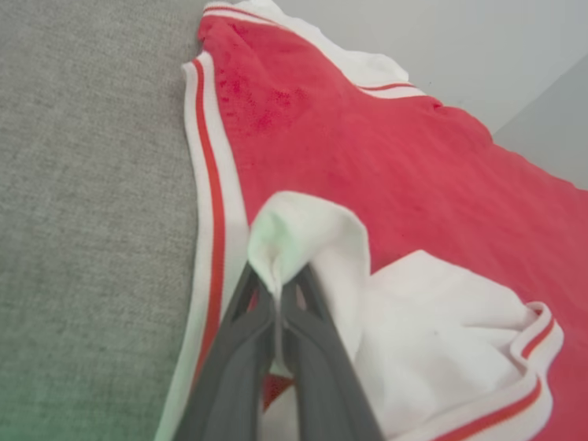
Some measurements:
| the striped collar @ (x=210, y=184) to the pale wall @ (x=487, y=1) dist (centimetres) | 52.1 |
| d(the spot at (x=223, y=33), the spot at (x=577, y=303)) (centimetres) | 22.6 |
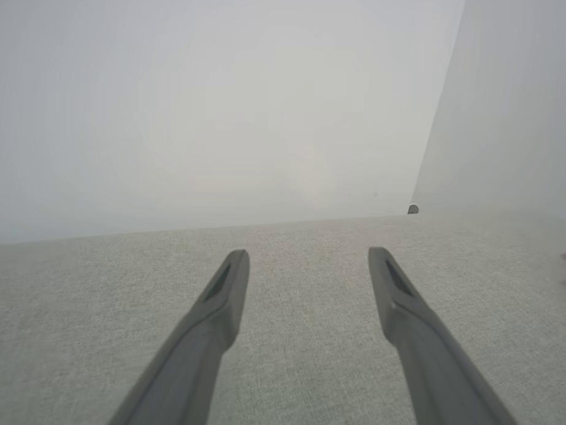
| the pale wall @ (x=167, y=116) to the spot at (x=273, y=59) dist (centimetres) | 19.3 |
| d(the spot at (x=443, y=252), the spot at (x=538, y=160)) (centimetres) | 74.9 |
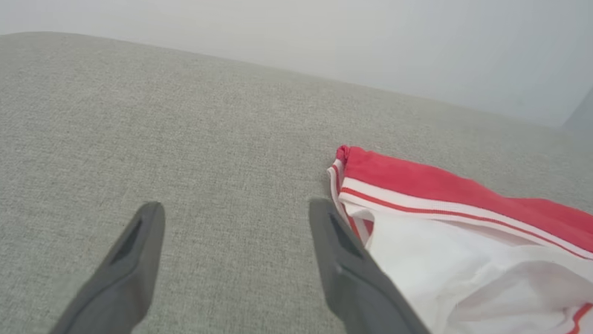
| the spot at (x=507, y=4) to the spot at (x=234, y=280) dist (centimetres) | 64.2 |
| d(the spot at (x=452, y=147), the spot at (x=220, y=77)) (centimetres) | 23.5 |
